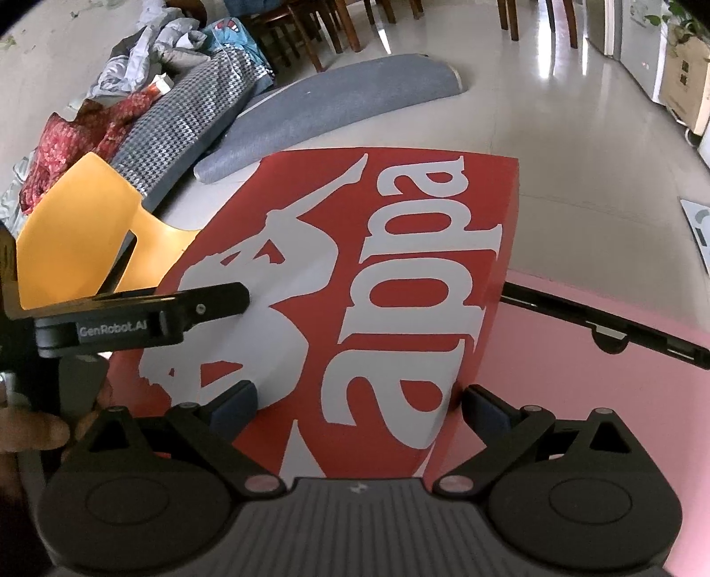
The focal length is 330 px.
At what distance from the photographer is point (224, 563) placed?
0.110 feet

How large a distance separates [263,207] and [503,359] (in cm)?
23.2

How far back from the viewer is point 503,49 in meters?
1.164

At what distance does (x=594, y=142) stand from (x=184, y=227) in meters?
1.348

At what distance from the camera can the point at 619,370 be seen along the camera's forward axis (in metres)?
0.224

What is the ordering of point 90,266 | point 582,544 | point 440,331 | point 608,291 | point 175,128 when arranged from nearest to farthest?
point 582,544 → point 440,331 → point 90,266 → point 608,291 → point 175,128

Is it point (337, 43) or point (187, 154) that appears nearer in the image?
point (187, 154)

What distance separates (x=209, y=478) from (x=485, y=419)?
0.280 feet

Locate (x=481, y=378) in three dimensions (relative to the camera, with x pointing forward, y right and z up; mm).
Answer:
(264, 106, -62)

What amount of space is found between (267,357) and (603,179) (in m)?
0.906

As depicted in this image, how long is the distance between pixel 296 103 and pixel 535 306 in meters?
1.186

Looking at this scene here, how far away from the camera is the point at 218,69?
3.523 feet

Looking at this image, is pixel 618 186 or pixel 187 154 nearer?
pixel 618 186

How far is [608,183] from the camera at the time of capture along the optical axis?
61.9 centimetres

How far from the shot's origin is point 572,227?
595 mm

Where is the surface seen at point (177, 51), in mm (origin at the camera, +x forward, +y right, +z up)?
(967, -799, 1131)

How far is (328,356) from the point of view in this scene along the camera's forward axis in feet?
0.445

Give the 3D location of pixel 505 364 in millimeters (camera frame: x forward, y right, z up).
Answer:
(263, 129, -51)

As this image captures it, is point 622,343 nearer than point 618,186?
Yes

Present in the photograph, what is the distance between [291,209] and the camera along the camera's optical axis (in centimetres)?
21.2

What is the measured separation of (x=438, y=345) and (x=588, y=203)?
754 millimetres

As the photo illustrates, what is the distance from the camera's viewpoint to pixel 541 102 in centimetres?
85.1

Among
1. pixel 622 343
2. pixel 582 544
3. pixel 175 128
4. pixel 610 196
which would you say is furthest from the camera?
pixel 175 128
